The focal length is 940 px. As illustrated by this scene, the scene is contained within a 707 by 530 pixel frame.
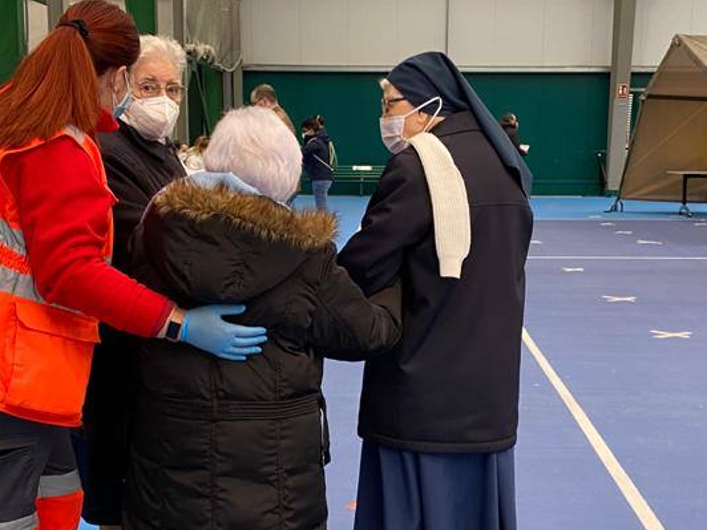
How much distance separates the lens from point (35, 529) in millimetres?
2165

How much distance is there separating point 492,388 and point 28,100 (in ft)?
4.16

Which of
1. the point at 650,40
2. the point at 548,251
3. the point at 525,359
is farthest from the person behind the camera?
the point at 650,40

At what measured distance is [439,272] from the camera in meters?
2.29

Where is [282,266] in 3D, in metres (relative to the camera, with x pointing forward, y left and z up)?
(1.99, 0.15, 0.00)

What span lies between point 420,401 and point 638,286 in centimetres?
677

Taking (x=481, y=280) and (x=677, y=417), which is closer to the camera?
(x=481, y=280)

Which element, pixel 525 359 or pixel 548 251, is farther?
pixel 548 251

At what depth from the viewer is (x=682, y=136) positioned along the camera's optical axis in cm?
1582

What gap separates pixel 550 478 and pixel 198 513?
2.24 metres

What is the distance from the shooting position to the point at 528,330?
22.5ft

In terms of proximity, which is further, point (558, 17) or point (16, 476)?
point (558, 17)

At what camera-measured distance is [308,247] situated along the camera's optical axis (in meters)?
2.01

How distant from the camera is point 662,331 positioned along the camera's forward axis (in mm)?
6703

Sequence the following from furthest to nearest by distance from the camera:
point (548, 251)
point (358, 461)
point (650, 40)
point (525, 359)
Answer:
point (650, 40)
point (548, 251)
point (525, 359)
point (358, 461)

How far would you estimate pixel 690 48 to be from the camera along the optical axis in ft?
43.8

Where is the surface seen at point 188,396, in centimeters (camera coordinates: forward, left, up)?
(201, 35, -28)

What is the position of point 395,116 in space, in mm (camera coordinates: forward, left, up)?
(2425, -108, 380)

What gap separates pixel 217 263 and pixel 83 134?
0.43m

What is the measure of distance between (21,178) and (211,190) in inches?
15.5

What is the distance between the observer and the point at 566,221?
48.1 feet

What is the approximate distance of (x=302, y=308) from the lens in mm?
2026

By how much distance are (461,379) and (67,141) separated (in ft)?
3.52
